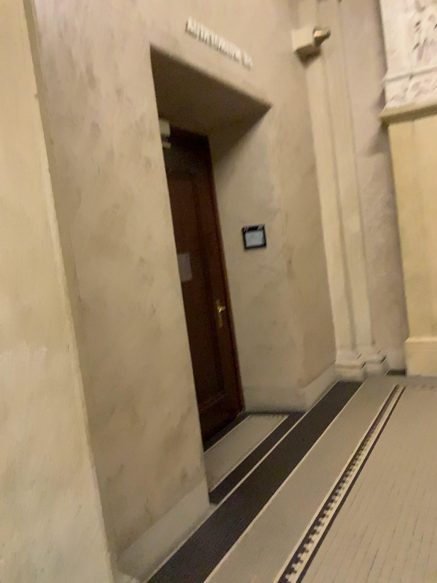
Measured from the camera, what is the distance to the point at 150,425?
8.03ft

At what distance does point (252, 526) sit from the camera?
2592mm

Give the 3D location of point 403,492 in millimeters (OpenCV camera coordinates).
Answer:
(1048, 1153, 2766)

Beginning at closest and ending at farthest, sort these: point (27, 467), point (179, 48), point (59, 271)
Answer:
point (27, 467) < point (59, 271) < point (179, 48)

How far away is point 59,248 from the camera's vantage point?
5.12 feet

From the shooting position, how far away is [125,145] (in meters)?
2.44

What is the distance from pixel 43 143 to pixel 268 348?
315cm

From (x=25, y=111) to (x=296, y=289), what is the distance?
3.21 m

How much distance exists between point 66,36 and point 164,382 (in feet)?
5.59

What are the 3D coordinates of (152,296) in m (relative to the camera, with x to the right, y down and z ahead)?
(-0.35, 0.03, 2.55)

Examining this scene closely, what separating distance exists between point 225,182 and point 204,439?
2219mm

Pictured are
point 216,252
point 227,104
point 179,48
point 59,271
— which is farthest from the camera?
point 216,252

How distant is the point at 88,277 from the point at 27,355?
2.53 ft

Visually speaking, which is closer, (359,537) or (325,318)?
(359,537)

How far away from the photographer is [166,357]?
2607 millimetres

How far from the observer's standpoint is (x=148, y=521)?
238 centimetres

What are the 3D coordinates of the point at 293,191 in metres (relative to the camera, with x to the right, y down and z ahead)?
(0.69, -0.92, 4.51)

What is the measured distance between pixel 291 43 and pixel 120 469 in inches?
167

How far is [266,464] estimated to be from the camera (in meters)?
3.32

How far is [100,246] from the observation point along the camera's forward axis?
7.32 feet

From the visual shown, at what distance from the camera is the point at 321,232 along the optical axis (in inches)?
195

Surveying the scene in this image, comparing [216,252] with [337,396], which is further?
[337,396]
